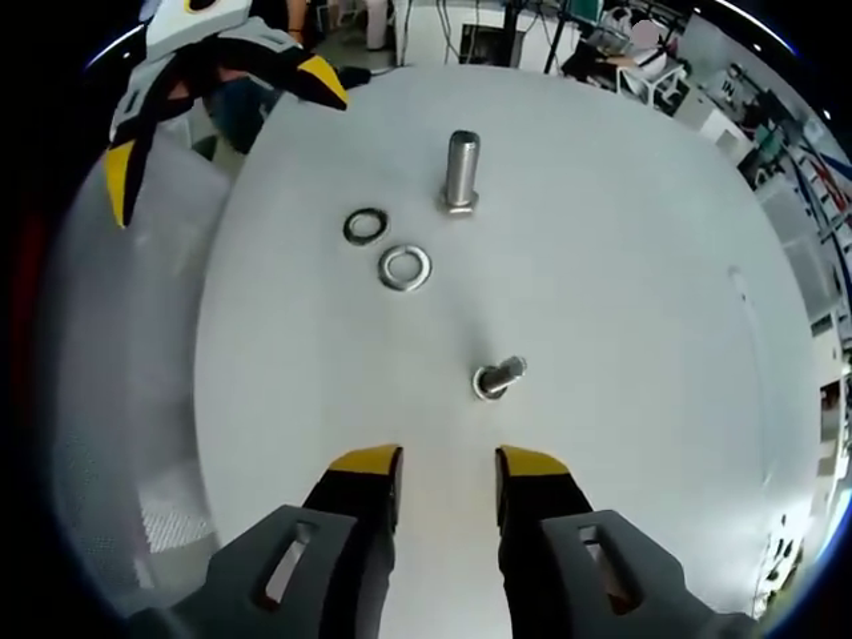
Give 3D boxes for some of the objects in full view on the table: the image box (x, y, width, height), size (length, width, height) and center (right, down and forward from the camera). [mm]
- silver metal bolt: [473, 357, 54, 44], [19, 13, 59], [33, 29, 132] mm

